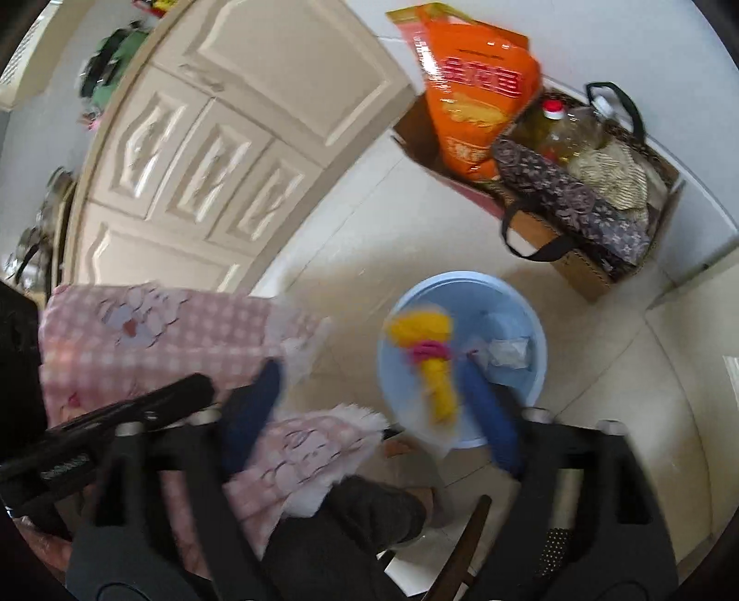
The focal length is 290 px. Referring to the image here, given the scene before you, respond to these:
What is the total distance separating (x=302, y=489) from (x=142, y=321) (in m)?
0.254

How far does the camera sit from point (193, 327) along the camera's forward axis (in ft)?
1.007

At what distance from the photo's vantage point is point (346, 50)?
588 mm

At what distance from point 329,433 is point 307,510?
8.3 centimetres

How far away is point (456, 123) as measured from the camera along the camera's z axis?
0.475m

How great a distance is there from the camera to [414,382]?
1.510 ft

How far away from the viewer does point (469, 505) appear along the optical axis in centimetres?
49.9

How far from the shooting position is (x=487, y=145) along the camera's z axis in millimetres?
469

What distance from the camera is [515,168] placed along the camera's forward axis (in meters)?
0.339

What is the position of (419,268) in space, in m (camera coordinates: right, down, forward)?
(0.120, -0.043, 0.720)

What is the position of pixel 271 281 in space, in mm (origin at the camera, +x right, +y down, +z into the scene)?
(-387, -15, 1045)

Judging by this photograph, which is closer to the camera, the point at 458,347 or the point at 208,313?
the point at 208,313

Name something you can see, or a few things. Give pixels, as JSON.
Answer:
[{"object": "pink band", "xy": [429, 351]}]

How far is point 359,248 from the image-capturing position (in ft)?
2.758

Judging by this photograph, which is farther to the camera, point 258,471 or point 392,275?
point 392,275

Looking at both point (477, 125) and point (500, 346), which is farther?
point (500, 346)

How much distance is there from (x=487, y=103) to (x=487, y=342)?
46.6cm
